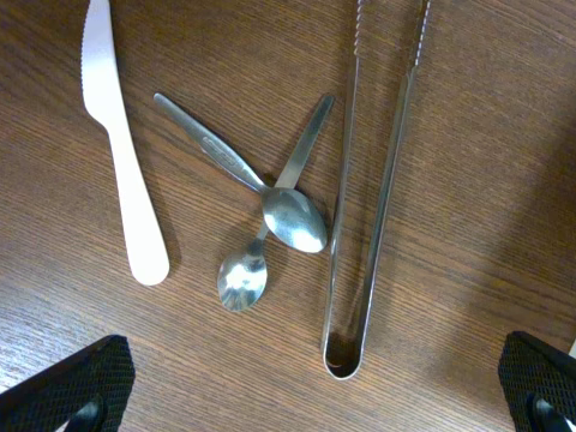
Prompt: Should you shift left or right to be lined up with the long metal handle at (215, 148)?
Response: Left, as far as I can tell.

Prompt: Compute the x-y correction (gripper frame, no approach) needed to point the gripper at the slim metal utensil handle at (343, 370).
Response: It's 15 millimeters to the right and 110 millimeters down.

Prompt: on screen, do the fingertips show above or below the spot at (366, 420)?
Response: In the camera image, the fingertips are above the spot at (366, 420).

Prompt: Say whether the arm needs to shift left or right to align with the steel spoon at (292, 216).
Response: Pretty sure it's left.

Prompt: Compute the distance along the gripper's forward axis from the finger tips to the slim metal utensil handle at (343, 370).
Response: Estimated 96 millimeters.

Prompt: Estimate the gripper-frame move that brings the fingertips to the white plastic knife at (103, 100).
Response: In the tool frame, the offset from the fingertips to the white plastic knife at (103, 100) is 125 millimeters to the left, 34 millimeters up and 162 millimeters forward.

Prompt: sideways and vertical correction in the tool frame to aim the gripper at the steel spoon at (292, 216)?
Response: In gripper coordinates, pointing the fingers straight at the steel spoon at (292, 216) calls for a shift of 14 millimeters to the left and 24 millimeters down.

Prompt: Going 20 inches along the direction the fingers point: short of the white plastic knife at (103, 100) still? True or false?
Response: False.

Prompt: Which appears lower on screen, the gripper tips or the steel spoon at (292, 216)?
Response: In the 2D image, the gripper tips appear lower than the steel spoon at (292, 216).

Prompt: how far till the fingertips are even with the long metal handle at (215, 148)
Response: I'd say 153 millimeters.

